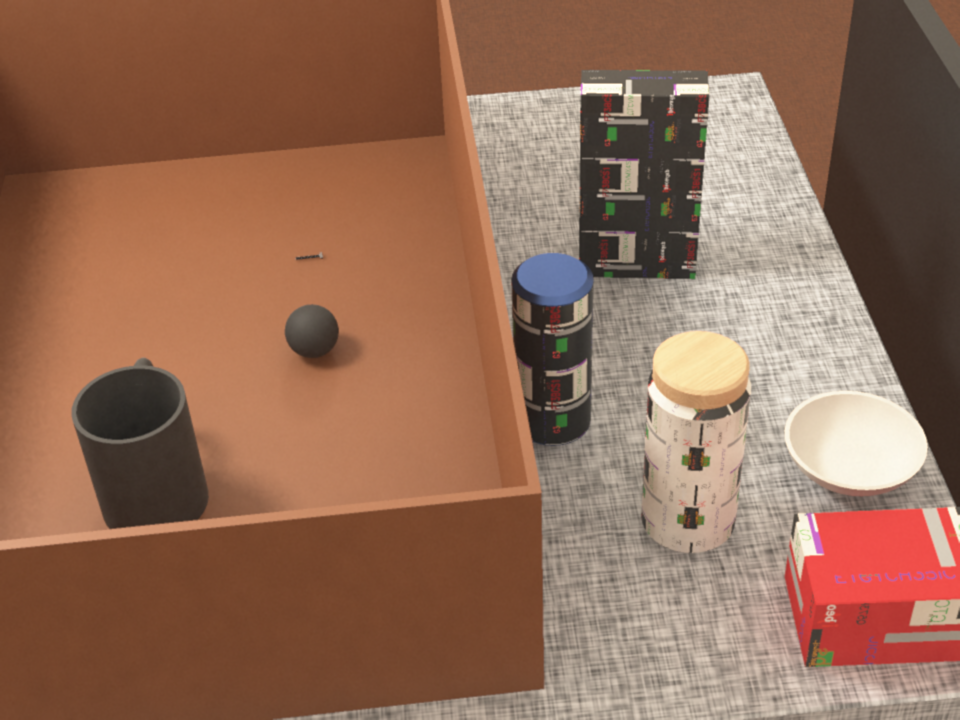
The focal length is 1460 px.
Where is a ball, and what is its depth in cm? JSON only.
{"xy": [311, 331], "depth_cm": 105.7}
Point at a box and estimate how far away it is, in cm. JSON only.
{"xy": [641, 171], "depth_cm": 107.6}
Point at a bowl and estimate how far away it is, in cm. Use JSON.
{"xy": [855, 442], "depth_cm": 99.7}
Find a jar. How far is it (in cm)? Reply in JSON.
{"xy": [695, 440], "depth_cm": 86.0}
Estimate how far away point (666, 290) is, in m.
1.13
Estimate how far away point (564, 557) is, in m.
0.94
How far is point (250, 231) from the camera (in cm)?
120.4
